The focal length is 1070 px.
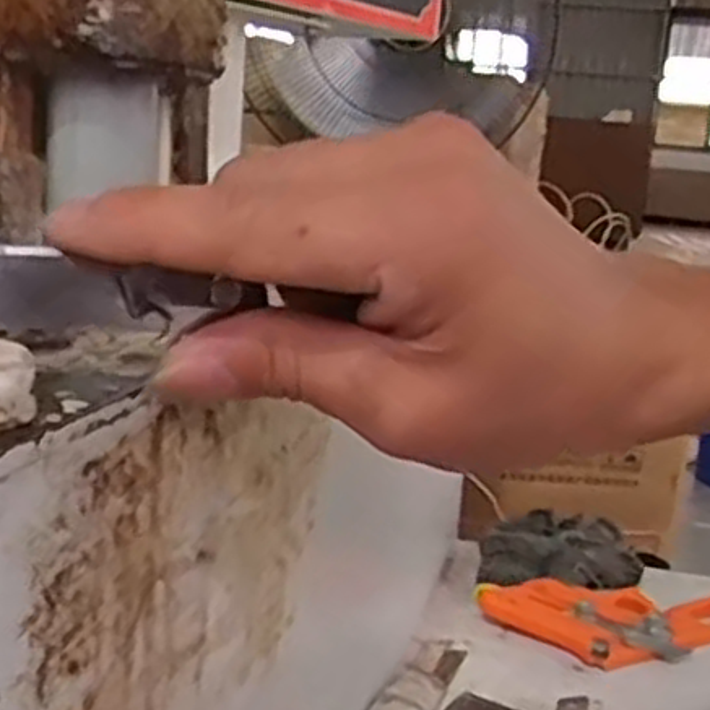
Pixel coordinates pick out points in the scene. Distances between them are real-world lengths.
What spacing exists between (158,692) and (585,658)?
16.82 inches

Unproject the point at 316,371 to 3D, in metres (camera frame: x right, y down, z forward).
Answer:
(-0.009, 0.004, 0.244)

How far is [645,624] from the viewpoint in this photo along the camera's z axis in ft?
2.19

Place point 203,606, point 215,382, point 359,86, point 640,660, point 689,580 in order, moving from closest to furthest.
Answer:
point 215,382, point 203,606, point 640,660, point 689,580, point 359,86

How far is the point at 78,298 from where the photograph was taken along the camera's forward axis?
0.795 feet

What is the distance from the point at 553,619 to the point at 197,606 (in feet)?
1.35

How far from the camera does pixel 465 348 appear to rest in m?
0.23

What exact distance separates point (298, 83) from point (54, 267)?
1.22 m

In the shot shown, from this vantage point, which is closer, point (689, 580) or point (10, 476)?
point (10, 476)

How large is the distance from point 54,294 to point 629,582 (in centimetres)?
59.8

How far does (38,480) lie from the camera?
0.21 metres

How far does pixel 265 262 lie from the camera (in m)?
0.22

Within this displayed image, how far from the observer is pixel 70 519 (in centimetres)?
22.6

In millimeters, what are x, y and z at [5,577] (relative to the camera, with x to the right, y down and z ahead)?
(-65, 42, 204)

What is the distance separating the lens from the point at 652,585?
78.8 cm

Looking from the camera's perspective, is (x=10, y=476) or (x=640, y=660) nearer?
(x=10, y=476)

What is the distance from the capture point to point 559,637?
2.180ft

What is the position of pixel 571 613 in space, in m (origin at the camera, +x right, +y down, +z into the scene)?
(0.139, 0.166, 0.679)

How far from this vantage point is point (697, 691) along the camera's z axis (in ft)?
2.03

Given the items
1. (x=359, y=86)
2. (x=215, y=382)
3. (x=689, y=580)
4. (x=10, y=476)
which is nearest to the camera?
(x=10, y=476)

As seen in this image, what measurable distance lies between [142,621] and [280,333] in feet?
0.27

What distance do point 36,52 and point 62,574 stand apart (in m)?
0.17

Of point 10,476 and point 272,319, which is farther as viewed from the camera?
point 272,319
